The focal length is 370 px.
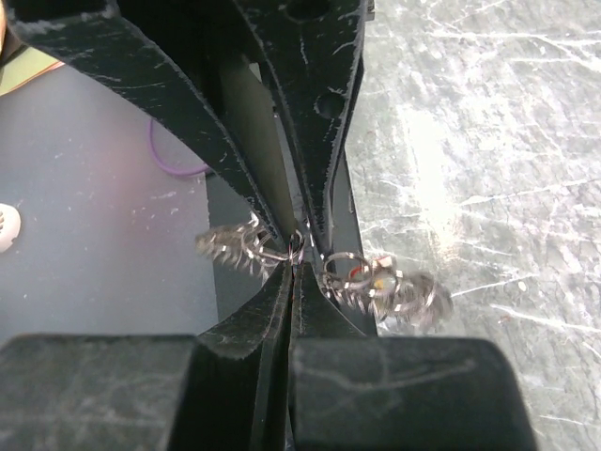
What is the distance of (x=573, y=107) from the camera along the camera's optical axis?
355 millimetres

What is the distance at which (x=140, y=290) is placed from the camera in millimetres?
397

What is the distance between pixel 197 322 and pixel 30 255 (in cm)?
23.8

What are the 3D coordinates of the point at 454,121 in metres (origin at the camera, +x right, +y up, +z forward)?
(0.150, 0.105, 0.376)

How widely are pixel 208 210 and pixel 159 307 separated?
115 millimetres

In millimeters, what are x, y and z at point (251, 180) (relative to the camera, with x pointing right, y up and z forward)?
(-19, 15, 127)

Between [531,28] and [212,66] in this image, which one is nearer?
[212,66]

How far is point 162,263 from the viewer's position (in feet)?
1.312

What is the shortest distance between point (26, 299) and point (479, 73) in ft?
1.852

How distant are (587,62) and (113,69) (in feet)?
1.463

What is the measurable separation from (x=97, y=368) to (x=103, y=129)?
1.665 feet

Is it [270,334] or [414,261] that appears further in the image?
[414,261]

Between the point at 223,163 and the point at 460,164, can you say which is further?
the point at 460,164

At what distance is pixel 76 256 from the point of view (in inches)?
16.72

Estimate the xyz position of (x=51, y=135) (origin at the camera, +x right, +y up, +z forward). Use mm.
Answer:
(-335, 115, 477)

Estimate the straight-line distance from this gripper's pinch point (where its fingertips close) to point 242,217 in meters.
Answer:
0.253

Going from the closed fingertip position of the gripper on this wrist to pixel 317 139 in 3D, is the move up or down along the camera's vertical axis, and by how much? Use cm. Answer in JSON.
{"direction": "up", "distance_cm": 4.2}

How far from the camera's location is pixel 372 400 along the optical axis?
30mm

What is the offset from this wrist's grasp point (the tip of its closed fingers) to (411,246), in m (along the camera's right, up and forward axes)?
(0.105, -0.003, 0.206)

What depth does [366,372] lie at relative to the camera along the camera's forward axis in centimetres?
3.2

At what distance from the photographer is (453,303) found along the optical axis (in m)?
0.335

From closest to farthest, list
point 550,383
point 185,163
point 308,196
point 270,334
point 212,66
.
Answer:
point 270,334 → point 212,66 → point 308,196 → point 550,383 → point 185,163

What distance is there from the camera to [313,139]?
0.104 meters

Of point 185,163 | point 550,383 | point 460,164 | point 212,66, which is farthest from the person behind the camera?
point 185,163

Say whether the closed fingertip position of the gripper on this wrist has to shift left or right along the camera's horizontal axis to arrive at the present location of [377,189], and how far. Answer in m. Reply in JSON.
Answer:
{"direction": "right", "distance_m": 0.076}

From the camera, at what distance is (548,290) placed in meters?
0.322

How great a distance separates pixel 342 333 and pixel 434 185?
31.5 centimetres
